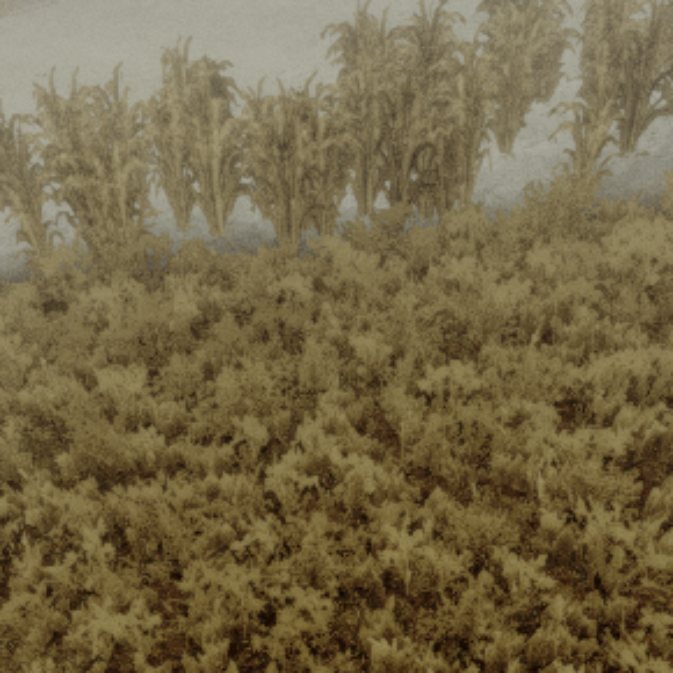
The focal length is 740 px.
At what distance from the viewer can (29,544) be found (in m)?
5.71

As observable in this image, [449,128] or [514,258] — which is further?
[449,128]

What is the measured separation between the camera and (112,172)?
8.74m

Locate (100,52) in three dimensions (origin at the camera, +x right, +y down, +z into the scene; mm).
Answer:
(-6074, -7059, 19281)

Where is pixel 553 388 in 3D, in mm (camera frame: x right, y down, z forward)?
(1764, 491, 6567)

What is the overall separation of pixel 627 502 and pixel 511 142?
23.5 feet

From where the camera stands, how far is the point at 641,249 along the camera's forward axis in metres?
7.97

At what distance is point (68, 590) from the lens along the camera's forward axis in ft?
17.0

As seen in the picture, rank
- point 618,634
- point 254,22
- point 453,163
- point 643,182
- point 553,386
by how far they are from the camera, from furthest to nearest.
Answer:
point 254,22
point 643,182
point 453,163
point 553,386
point 618,634

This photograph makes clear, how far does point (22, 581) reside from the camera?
4999mm

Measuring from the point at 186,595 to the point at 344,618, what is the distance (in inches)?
47.2

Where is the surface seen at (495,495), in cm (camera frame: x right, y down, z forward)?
(124, 131, 608)

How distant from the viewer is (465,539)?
5.47m

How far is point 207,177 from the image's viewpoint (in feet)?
31.8

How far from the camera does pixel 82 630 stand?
4598 millimetres

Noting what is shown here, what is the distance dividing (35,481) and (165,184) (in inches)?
191

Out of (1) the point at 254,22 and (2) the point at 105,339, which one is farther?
(1) the point at 254,22

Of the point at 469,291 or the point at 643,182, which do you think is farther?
the point at 643,182

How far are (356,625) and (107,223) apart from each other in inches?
232

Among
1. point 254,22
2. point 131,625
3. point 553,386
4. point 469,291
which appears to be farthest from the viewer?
point 254,22

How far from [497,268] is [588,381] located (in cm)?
194

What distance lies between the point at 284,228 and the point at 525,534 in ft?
16.6

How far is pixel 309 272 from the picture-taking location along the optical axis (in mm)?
8559
